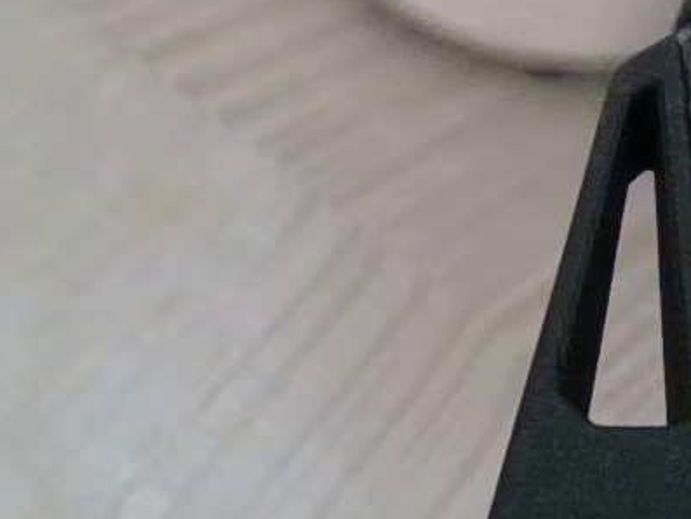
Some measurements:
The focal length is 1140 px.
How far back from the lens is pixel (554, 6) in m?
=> 0.42
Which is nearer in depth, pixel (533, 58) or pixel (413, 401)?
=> pixel (413, 401)
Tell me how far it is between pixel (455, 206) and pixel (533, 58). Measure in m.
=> 0.07
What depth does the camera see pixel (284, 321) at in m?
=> 0.40
